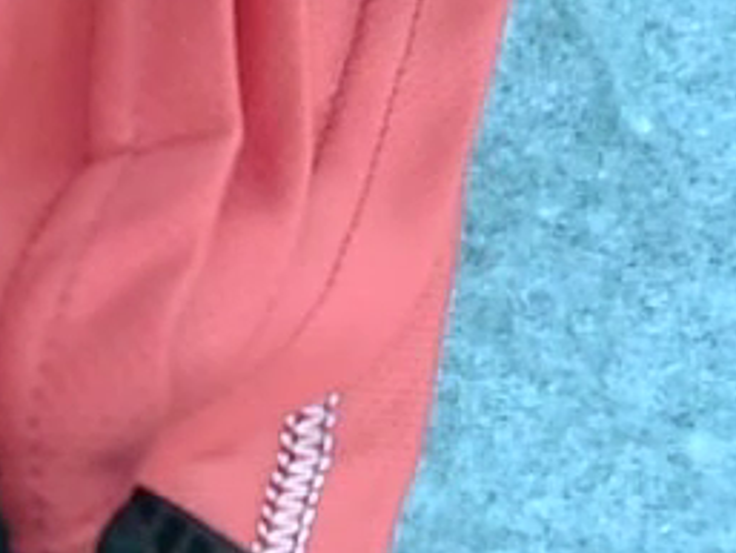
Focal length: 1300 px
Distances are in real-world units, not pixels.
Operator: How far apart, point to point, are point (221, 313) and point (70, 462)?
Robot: 0.9in
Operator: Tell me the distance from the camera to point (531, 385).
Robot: 7.3in
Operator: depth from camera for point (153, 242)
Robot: 5.0in
